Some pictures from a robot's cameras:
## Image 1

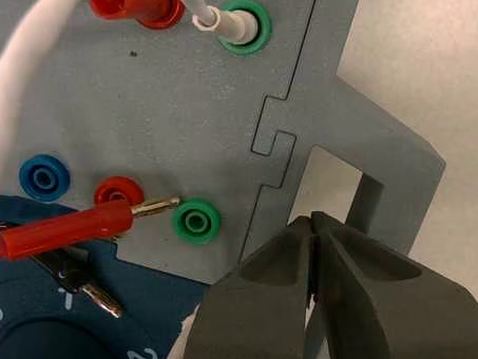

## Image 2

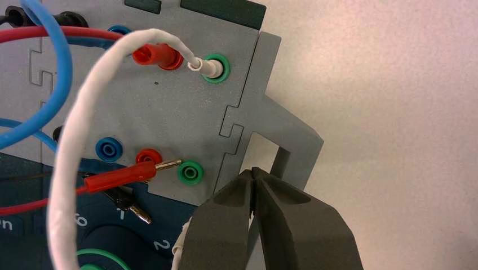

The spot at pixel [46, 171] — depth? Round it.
Roughly 5 in from the viewpoint.
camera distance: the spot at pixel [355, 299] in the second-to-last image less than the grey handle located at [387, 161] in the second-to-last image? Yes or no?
yes
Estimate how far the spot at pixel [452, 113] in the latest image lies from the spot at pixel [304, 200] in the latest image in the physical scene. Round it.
approx 8 in
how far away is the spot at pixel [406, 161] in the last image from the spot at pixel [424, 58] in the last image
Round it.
It's about 4 in.
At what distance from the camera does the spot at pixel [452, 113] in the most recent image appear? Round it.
8 in from the camera.
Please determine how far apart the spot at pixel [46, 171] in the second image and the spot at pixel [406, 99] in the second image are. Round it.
The distance is about 10 in.
